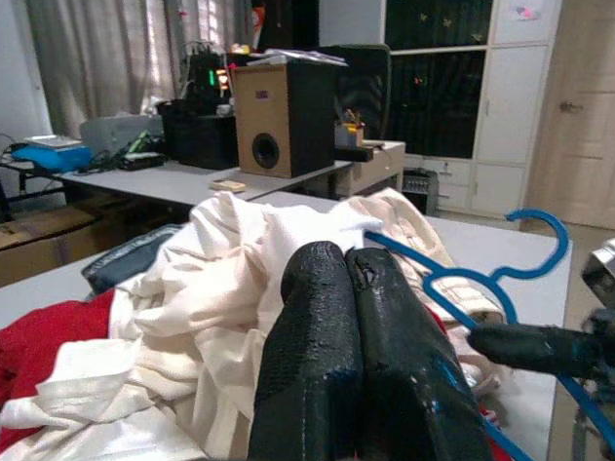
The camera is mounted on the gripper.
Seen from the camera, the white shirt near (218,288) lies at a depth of 28 centimeters.
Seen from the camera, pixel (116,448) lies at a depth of 23 centimeters.
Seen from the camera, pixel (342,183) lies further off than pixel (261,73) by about 24 centimeters.
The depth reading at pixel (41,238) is 102 centimeters.
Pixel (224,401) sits 26 centimeters from the camera.
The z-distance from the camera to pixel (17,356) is 36 centimeters.
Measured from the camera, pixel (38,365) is 32 centimeters away.
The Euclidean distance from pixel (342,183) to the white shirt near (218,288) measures 105 centimeters.
